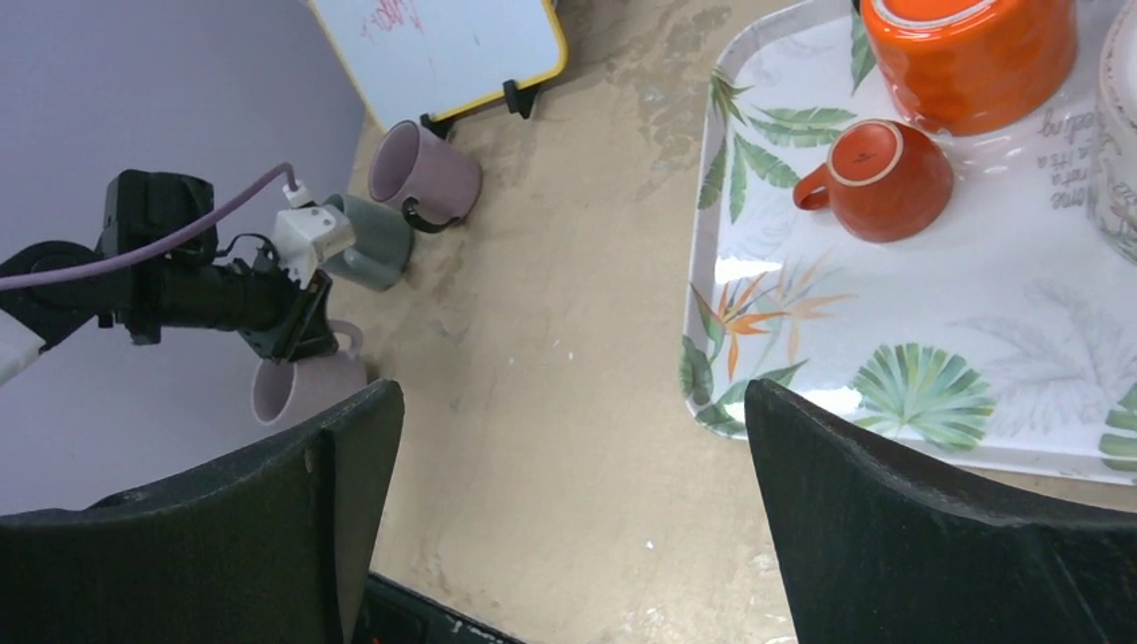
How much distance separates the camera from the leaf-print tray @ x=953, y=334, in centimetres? 31.1 cm
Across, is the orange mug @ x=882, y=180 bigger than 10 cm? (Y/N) N
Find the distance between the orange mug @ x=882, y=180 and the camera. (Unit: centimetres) 30.1 cm
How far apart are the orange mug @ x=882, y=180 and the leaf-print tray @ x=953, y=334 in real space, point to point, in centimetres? 9.2 cm
